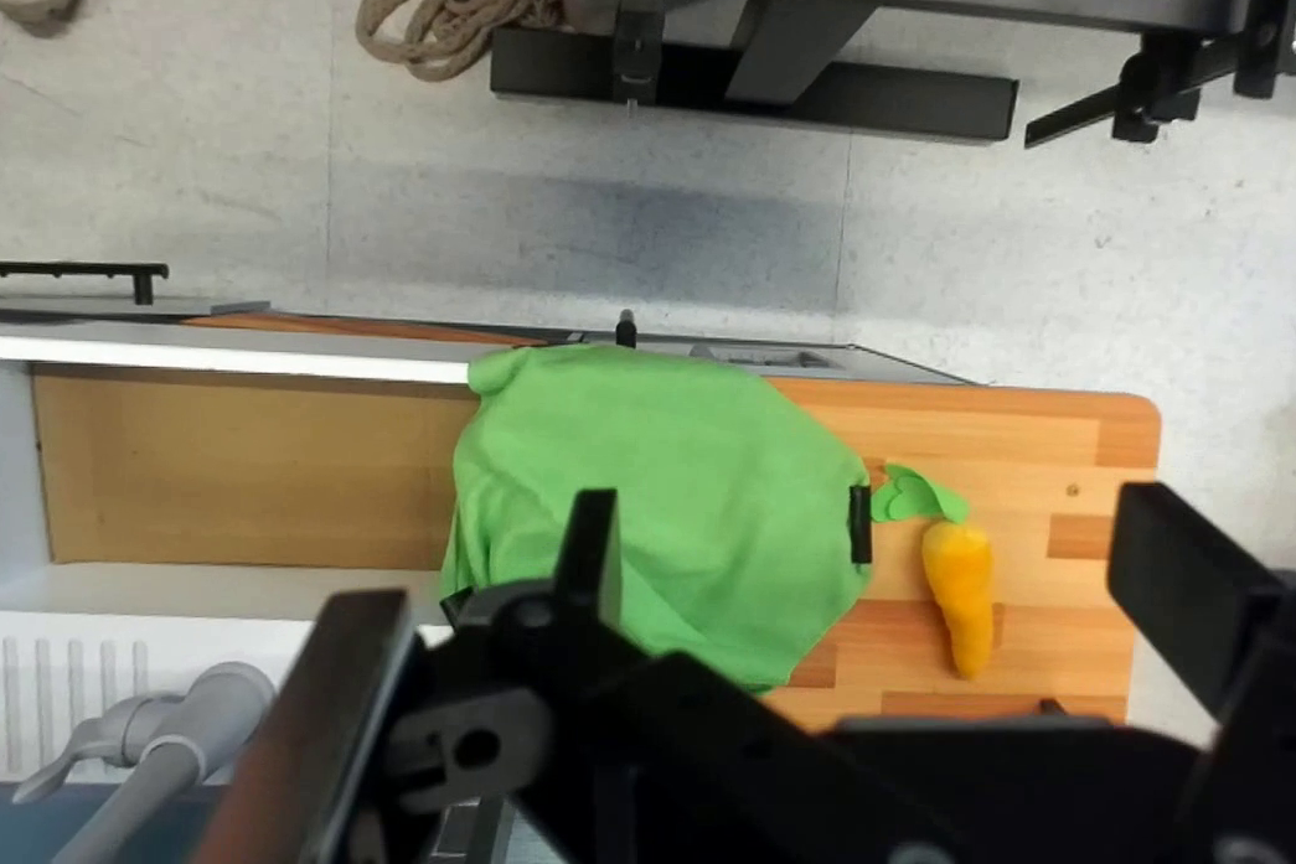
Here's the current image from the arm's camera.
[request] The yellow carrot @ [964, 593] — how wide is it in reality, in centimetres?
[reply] About 3.5 cm across.
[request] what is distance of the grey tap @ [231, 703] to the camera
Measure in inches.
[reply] I'd say 21.4 in.
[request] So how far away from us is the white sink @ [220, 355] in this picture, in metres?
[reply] I'd say 0.548 m.
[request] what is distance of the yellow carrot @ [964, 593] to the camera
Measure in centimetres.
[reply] 54.2 cm from the camera.
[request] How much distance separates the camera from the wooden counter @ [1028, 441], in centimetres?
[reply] I'd estimate 57.1 cm.
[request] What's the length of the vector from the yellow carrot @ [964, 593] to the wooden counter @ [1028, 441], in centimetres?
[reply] approx 10.6 cm
